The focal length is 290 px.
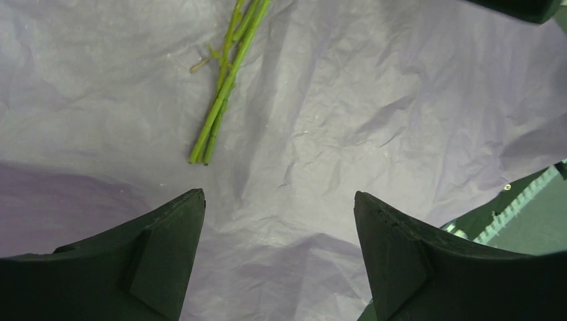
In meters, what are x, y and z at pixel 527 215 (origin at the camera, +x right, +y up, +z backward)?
(0.306, -0.068, -0.357)

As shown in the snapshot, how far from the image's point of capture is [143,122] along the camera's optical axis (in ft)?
0.658

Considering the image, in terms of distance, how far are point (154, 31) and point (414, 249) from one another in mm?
197

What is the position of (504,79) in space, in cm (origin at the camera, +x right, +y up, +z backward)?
(23.1, 8.6, -29.9)

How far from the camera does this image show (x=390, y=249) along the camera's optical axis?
0.330 feet

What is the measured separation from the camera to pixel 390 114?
0.261 meters

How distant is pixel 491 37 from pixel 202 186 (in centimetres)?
30.9

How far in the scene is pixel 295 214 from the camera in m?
0.255

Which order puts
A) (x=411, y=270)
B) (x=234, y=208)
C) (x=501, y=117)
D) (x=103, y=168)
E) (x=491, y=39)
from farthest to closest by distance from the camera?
(x=501, y=117) → (x=491, y=39) → (x=234, y=208) → (x=103, y=168) → (x=411, y=270)

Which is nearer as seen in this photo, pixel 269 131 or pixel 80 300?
pixel 80 300

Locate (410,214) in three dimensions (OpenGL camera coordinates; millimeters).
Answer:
(125, -52, -282)

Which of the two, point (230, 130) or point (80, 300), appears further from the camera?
point (230, 130)

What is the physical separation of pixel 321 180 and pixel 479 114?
0.188m

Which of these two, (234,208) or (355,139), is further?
(355,139)

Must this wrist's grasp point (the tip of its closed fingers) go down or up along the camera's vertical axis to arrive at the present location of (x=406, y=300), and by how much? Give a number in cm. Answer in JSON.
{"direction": "down", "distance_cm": 2.4}

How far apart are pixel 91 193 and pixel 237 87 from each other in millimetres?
127

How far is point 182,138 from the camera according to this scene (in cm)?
21.3

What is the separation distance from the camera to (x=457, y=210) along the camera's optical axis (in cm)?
29.2

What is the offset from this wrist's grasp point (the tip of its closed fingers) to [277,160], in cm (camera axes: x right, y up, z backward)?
(-0.2, 1.9, -9.0)

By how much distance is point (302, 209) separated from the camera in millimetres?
256

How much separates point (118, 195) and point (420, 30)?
0.920 ft

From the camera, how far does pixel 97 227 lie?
8.25 inches

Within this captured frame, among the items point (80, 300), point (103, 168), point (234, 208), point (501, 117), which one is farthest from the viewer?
point (501, 117)

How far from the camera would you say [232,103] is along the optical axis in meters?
0.220

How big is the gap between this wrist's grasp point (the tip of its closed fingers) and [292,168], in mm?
98

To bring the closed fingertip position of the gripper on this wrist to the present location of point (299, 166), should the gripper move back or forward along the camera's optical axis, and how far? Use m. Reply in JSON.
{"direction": "forward", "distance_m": 0.098}

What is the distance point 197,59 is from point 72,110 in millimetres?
86
